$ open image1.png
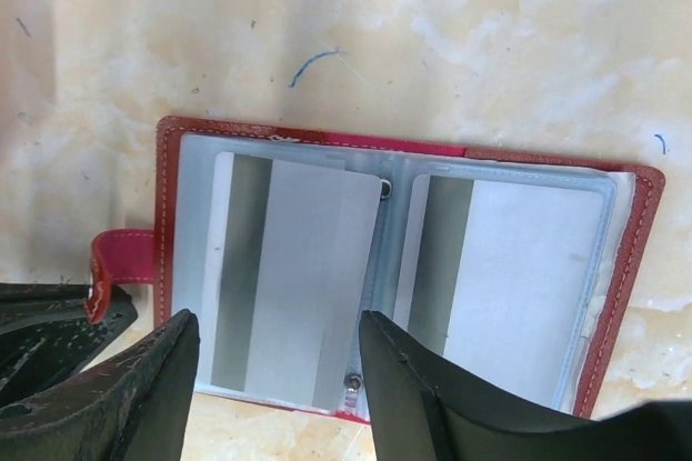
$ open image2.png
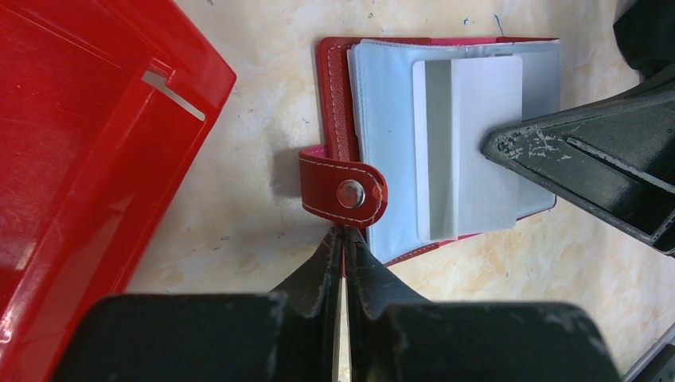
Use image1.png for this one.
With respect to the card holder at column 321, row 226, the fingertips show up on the left side of the frame.
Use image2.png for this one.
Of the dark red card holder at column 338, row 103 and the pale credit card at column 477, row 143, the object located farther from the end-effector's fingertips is the pale credit card.
